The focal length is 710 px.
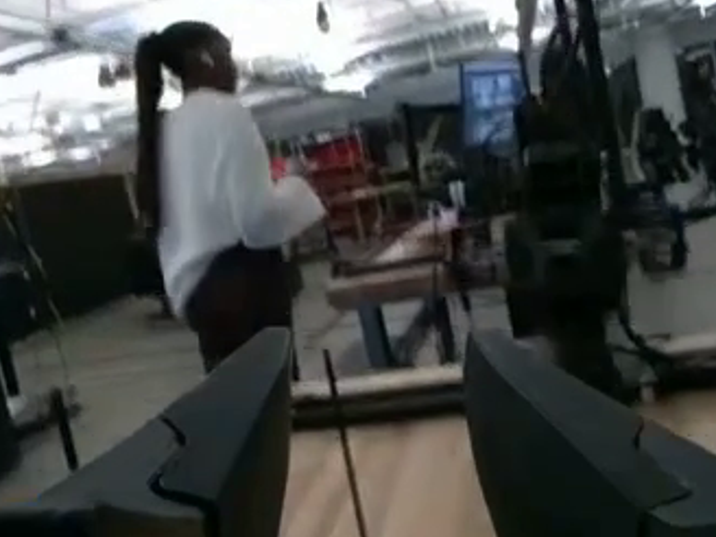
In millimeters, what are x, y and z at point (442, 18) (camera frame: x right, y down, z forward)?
(620, -1861, 5219)

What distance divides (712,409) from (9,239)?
447.3 cm

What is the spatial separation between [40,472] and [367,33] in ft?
12.127

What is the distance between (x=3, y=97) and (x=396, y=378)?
188.33 inches

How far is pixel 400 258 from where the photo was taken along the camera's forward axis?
2096mm

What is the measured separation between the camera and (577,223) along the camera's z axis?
2.044ft

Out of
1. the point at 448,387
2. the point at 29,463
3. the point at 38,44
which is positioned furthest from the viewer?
the point at 38,44

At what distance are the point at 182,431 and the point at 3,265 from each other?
471.6cm

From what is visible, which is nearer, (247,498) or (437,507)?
(247,498)

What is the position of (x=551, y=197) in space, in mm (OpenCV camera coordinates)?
(176, -66, 656)

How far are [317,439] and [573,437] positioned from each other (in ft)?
2.479

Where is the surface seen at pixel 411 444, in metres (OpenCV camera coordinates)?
(0.055, 0.182, 0.748)

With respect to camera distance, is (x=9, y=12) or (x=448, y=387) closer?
(x=448, y=387)

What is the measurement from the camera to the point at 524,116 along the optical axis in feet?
2.288

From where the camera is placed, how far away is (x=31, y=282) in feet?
14.108

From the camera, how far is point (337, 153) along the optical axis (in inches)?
205.51

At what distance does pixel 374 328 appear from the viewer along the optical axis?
6.501 feet

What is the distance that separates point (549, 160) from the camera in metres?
0.651

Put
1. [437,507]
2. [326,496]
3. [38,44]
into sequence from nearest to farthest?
[437,507], [326,496], [38,44]

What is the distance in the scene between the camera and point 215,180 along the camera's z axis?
1925 mm

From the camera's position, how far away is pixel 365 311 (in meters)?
1.977

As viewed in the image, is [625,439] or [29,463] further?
[29,463]

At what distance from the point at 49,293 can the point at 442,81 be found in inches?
124.20
